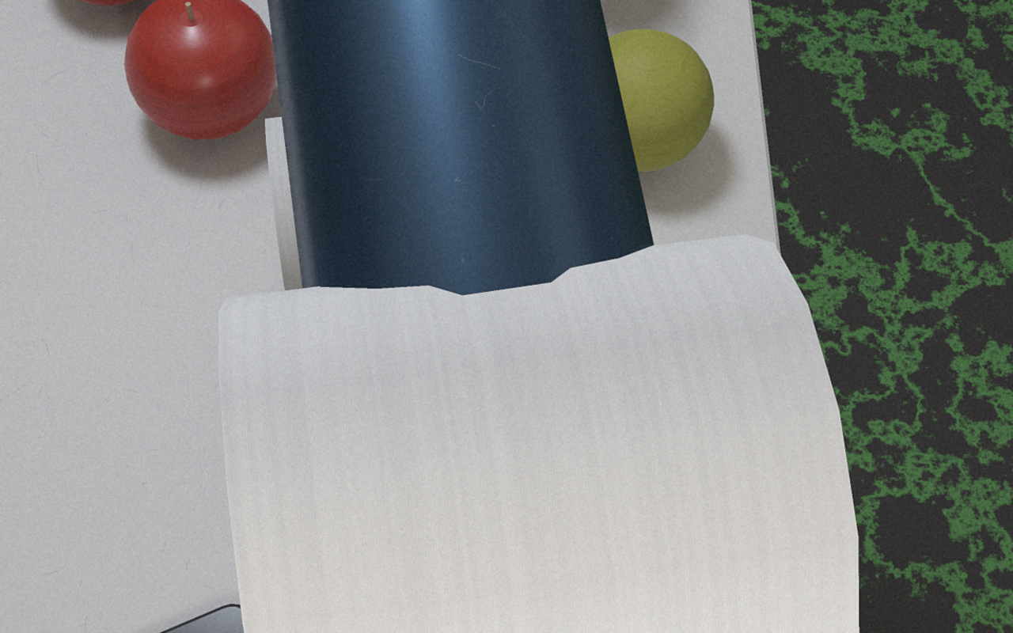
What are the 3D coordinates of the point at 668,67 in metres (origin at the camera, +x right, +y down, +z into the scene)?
(0.077, -0.118, 0.768)

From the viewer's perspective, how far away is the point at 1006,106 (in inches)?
77.39

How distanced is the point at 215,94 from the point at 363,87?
0.50 metres

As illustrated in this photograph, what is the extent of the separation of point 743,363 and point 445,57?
80 mm

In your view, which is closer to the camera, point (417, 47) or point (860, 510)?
point (417, 47)

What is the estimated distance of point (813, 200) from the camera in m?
1.89

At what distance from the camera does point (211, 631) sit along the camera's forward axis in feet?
2.25

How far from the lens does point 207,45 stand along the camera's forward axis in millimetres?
773

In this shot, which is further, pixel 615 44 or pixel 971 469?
pixel 971 469

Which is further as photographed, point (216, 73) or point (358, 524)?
point (216, 73)

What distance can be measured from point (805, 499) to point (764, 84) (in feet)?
5.82

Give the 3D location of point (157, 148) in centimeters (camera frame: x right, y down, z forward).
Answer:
(-17.7, -8.5, 82.3)

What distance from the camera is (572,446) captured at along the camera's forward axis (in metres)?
0.25

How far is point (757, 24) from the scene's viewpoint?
2024 millimetres

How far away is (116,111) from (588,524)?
63.8 cm

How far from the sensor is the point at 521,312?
26.7 cm

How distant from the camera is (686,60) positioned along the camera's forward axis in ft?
2.54
